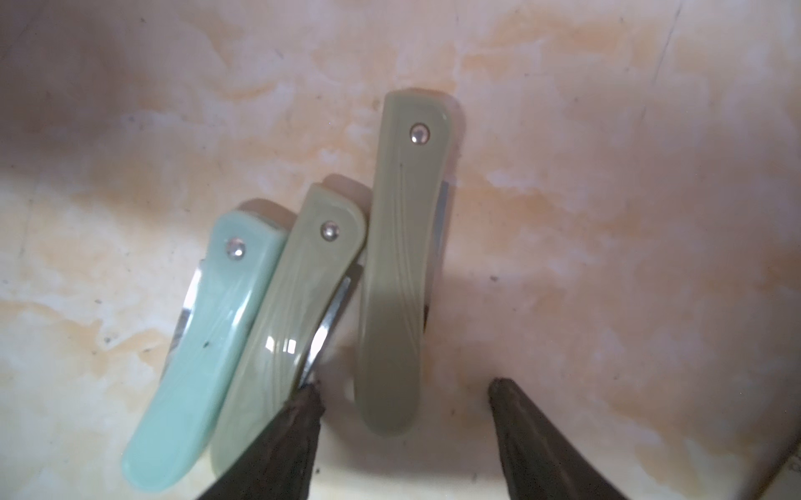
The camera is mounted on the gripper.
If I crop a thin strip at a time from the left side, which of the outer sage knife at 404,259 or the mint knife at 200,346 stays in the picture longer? the outer sage knife
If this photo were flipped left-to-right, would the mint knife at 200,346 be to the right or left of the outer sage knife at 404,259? right
